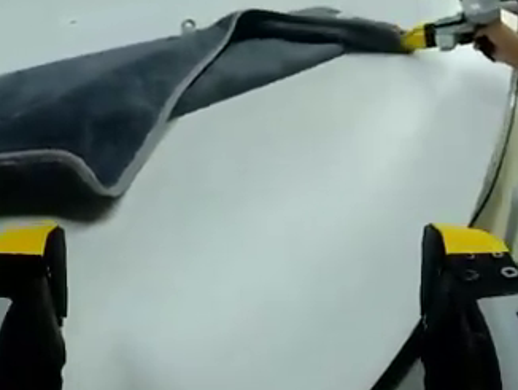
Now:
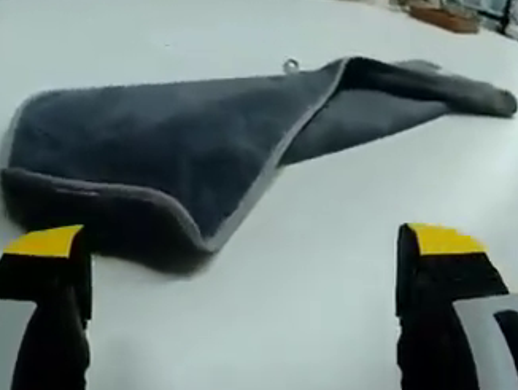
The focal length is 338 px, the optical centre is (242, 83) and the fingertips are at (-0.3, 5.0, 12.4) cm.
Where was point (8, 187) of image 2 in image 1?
out of view
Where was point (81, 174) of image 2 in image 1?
[1, 148]
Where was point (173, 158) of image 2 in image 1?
[77, 123]
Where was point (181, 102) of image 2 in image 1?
[83, 74]
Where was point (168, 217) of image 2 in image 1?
[71, 172]
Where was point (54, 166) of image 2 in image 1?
out of view
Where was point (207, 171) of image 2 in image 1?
[107, 130]
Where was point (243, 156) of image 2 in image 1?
[139, 113]
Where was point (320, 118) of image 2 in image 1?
[211, 71]
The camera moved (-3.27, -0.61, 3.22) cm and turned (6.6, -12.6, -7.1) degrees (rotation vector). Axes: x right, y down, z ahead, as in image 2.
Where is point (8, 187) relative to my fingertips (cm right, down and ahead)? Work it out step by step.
Same point in image 1: out of view, so can't triangulate
Depth ≈ 18.8 cm
Right of the camera ≈ -16.4 cm
Down from the camera ≈ 7.3 cm
Offset = (right, down, depth) - fingertips = (-16.4, 7.3, 18.8) - (-0.3, 5.0, 12.4) = (-16.1, 2.3, 6.4) cm
Would the fingertips close on that exact spot? no
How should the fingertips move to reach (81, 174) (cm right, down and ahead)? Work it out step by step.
Same point in image 1: (1, 148)
Lens distortion: too large to triangulate
Depth ≈ 22.1 cm
Right of the camera ≈ -11.7 cm
Down from the camera ≈ 6.7 cm
Offset = (right, down, depth) - fingertips = (-11.7, 6.7, 22.1) - (-0.3, 5.0, 12.4) = (-11.4, 1.7, 9.7) cm
Would the fingertips close on that exact spot? no
